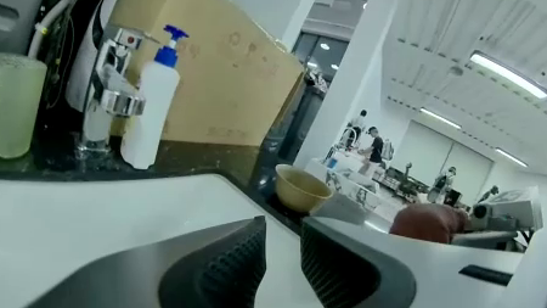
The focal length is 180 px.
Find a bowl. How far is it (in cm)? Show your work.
Location: (300, 192)
Edges: (276, 179), (323, 203)
Apparent size = √((323 − 276)² + (203 − 179)²) = 53 px
Real size ≈ 9.3 cm
Distance from the camera = focal length × real size ÷ apparent size = 180 × 9.3 ÷ 53 = 31.6 cm
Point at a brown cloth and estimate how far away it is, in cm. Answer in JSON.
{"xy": [427, 223], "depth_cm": 13.3}
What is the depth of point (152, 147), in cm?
23.2
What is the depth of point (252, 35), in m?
0.409
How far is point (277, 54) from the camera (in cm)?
51.4
